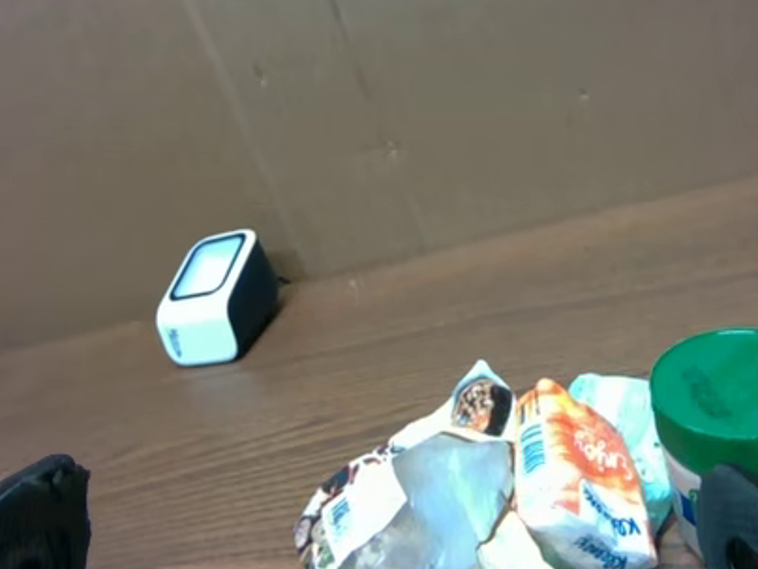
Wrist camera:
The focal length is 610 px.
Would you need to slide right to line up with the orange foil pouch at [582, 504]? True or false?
True
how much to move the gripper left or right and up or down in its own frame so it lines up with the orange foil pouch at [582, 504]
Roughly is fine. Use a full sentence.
The sideways and vertical offset from the gripper's axis to the orange foil pouch at [582, 504] is 7 centimetres to the right and 11 centimetres down.
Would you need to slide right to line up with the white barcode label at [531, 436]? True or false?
True
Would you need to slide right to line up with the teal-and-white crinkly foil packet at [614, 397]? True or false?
True
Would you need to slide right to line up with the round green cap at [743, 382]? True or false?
True
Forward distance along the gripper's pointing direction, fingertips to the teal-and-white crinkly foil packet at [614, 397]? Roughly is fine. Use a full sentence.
Along the gripper's pointing direction, the teal-and-white crinkly foil packet at [614, 397] lies ahead of the fingertips by 19 centimetres.
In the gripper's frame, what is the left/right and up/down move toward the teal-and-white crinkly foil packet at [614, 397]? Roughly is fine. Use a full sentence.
The in-plane displacement from the gripper axis to the teal-and-white crinkly foil packet at [614, 397] amounts to 11 centimetres to the right and 12 centimetres down.
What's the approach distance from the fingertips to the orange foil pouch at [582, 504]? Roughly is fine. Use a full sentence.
Along where the gripper points, the separation between its tips and the orange foil pouch at [582, 504] is 11 centimetres.
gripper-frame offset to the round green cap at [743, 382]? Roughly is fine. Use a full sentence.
The hand-frame displacement from the fingertips to the round green cap at [743, 382] is 13 centimetres to the right, 7 centimetres down and 12 centimetres forward.
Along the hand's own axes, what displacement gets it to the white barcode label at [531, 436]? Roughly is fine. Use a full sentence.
The TCP reaches the white barcode label at [531, 436] after a tool-frame translation of 5 centimetres to the right, 11 centimetres down and 14 centimetres forward.
